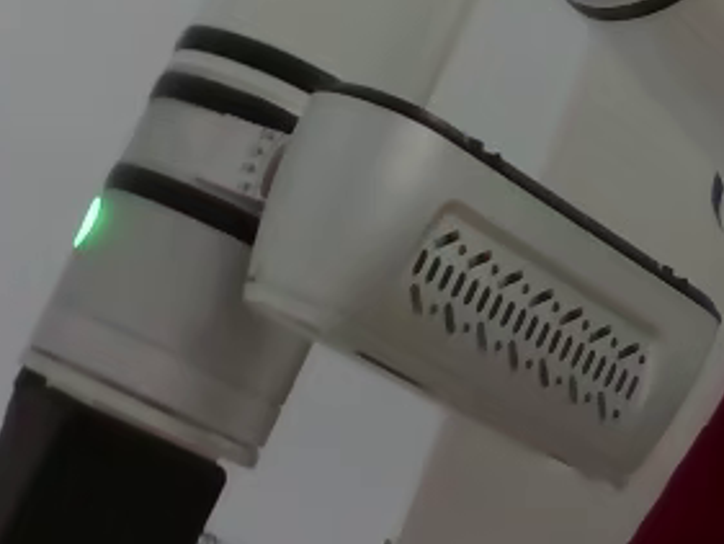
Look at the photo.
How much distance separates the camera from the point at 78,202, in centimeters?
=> roughly 95.0 cm
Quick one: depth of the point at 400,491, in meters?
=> roughly 0.940 m
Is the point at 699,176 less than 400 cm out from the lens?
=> yes
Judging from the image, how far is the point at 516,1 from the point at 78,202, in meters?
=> roughly 0.293 m
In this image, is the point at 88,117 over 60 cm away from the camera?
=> yes
